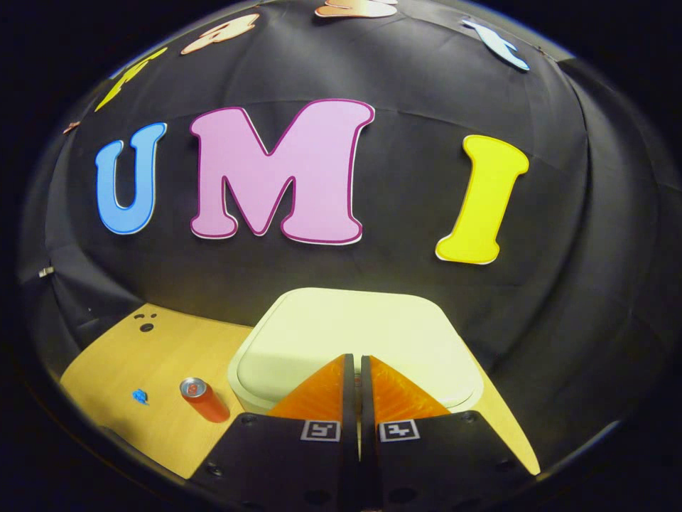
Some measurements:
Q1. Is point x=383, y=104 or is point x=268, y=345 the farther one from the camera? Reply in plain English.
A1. When point x=383, y=104 and point x=268, y=345 are compared by camera distance, the farther is point x=383, y=104.

